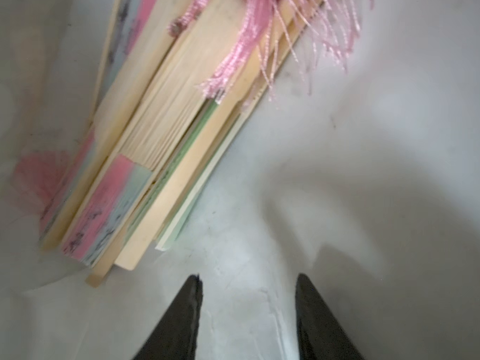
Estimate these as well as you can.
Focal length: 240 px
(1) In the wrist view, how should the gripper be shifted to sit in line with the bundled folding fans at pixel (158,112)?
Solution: left 5.1 centimeters and up 5.0 centimeters
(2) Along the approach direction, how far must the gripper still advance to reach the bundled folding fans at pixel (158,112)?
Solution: 6.2 centimeters
